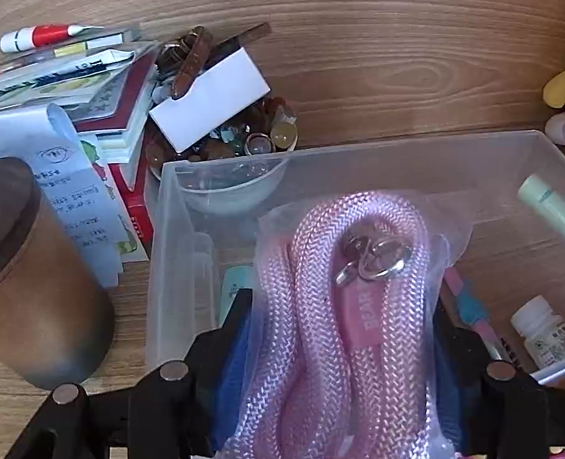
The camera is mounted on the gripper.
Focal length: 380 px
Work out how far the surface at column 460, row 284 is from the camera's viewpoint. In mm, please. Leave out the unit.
223
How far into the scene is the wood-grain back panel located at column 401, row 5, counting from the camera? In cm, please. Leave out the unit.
25.9
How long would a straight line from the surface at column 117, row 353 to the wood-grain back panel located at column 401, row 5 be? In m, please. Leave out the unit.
0.328
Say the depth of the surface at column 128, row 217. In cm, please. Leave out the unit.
23.6
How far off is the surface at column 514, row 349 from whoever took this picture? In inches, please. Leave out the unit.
7.7
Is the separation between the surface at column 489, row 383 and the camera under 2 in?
no
